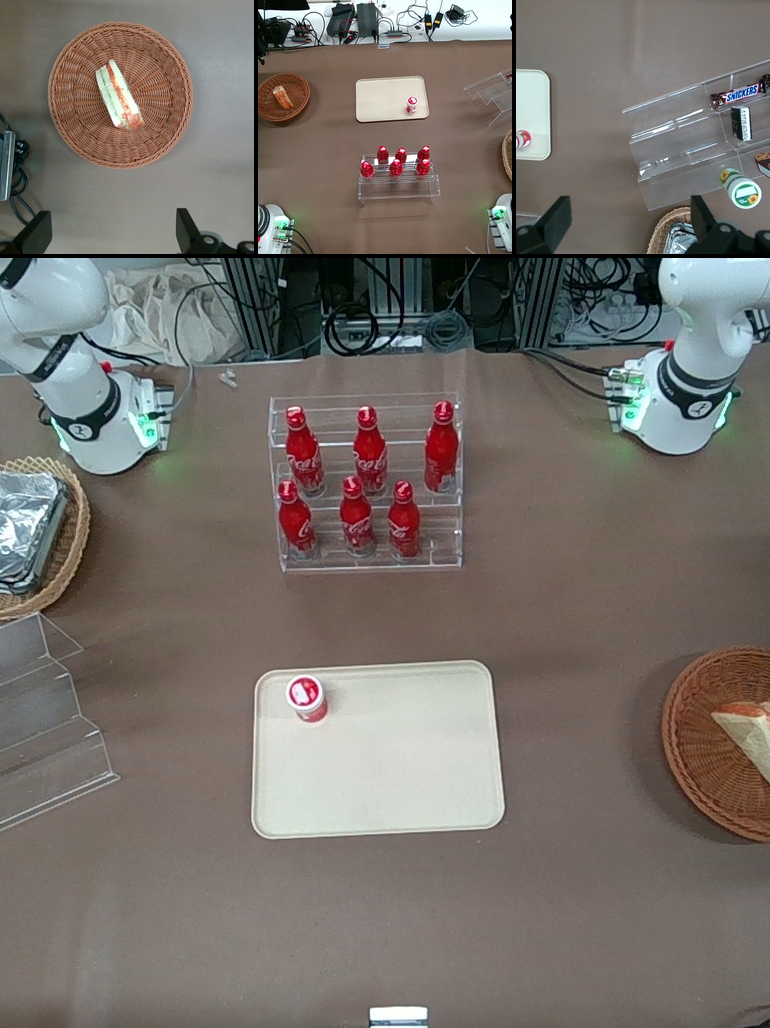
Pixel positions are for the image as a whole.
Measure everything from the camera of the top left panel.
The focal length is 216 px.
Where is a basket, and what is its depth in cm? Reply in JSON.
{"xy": [158, 133], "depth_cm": 49.3}
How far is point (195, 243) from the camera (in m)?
0.10
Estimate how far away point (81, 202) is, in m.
0.55
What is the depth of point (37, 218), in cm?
13.0
